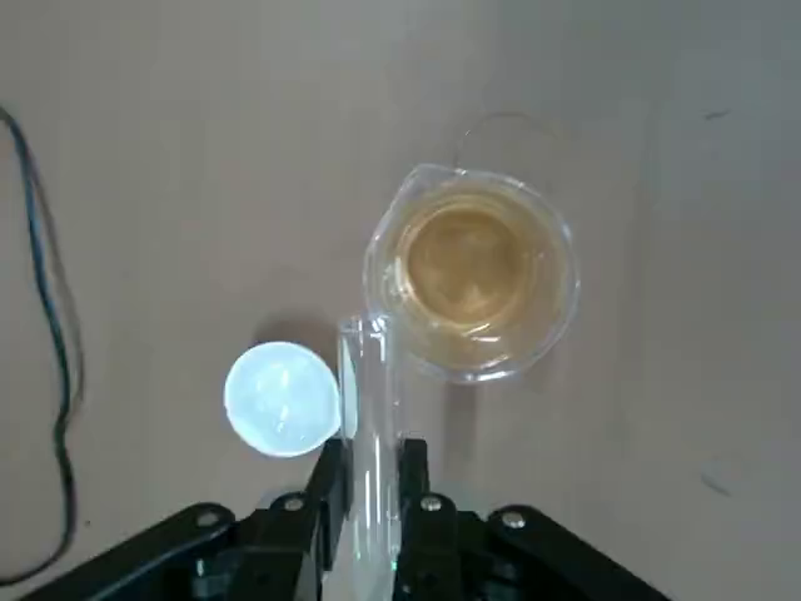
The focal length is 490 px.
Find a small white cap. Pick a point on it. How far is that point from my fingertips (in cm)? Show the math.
Where the fingertips would meet: pixel (376, 465), depth ≈ 15.6 cm
Small white cap: pixel (282, 393), depth ≈ 27.4 cm
Ahead = object depth − fingertip depth = 27.4 − 15.6 = 11.8 cm
Right of the fingertips ≈ -6.0 cm
Down from the fingertips ≈ -0.2 cm
Distance = √(ahead² + right² + down²) = √(11.8² + (-6.0)² + (-0.2)²) = 13.2 cm
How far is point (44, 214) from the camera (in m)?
0.294
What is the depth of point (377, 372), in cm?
13.7
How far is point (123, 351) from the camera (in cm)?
30.3
